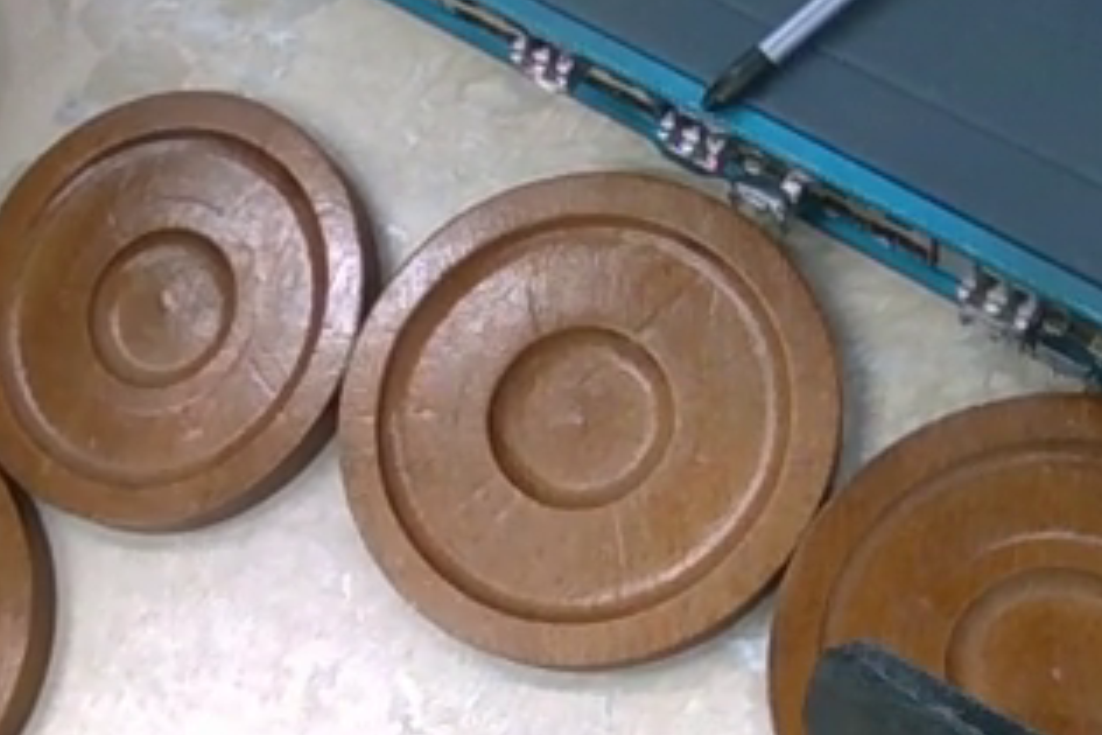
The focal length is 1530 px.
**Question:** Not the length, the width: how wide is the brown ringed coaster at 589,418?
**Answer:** 10.9 cm

